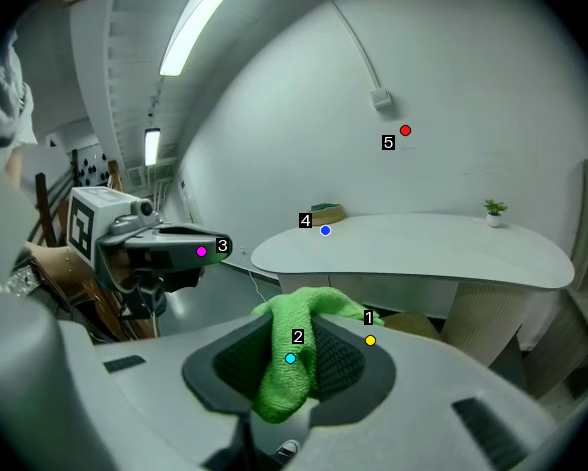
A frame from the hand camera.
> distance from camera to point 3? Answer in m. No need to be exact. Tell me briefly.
The depth is 0.13 m.
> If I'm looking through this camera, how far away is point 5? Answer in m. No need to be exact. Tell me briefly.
It's roughly 0.54 m from the lens.
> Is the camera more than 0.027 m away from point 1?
yes
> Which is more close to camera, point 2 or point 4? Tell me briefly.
Point 2, by the look of it.
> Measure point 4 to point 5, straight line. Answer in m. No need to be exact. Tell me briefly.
Close to 0.64 m.
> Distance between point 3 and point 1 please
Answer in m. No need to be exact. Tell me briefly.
0.14 m or so.
